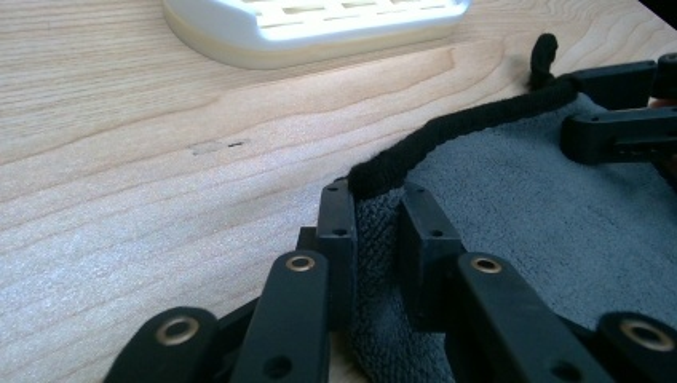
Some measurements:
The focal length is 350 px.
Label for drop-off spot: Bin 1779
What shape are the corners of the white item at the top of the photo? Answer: The corners of the white item are rounded.
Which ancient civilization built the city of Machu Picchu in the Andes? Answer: Machu Picchu was built by the Inca civilization.
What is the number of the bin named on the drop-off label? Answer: Bin 1779
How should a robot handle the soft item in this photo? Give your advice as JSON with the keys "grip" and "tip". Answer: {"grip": "pinch it by an edge or corner", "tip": "move slowly and keep it from bunching up or slipping"}
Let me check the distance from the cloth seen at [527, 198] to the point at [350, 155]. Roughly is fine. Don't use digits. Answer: seventy-five millimetres
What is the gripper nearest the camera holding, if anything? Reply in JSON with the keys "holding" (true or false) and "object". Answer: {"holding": true, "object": "grey cloth with a black edge"}
